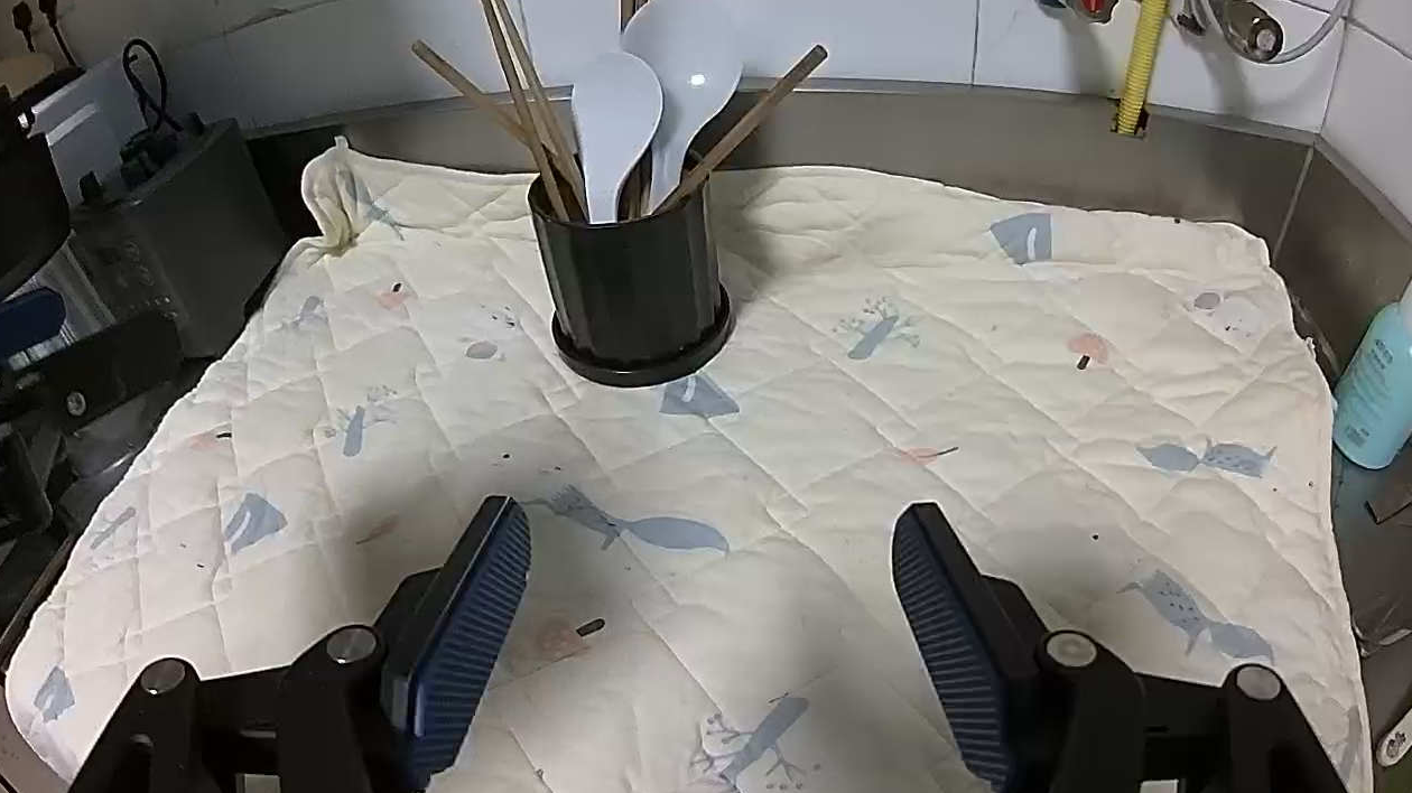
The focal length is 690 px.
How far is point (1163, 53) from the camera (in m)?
0.396
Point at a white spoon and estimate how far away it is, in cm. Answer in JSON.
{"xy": [620, 99], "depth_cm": 38.8}
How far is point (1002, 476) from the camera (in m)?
0.327
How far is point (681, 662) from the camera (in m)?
0.270
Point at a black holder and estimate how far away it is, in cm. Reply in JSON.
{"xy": [644, 311], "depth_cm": 37.8}
